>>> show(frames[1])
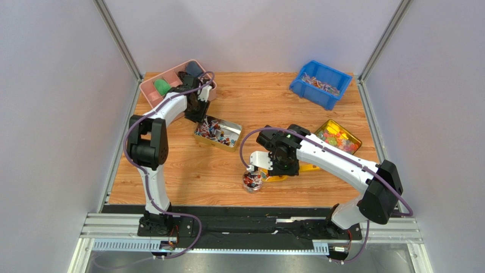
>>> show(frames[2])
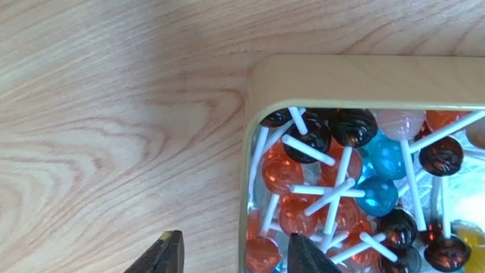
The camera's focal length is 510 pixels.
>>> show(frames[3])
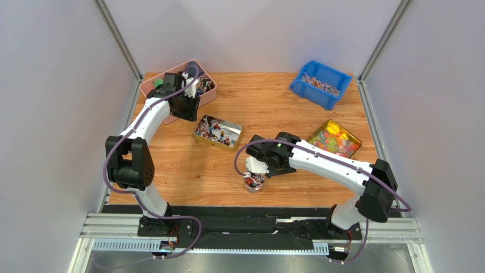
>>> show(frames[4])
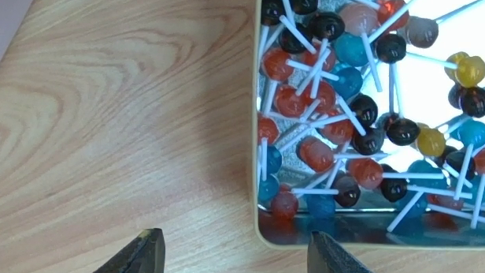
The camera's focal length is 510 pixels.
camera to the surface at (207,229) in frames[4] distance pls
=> 269 mm
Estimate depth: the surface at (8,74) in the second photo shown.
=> 171 mm
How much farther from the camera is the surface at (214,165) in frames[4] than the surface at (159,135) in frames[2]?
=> 83 mm
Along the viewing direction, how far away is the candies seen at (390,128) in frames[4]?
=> 251 mm
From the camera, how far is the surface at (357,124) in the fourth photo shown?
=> 244 mm
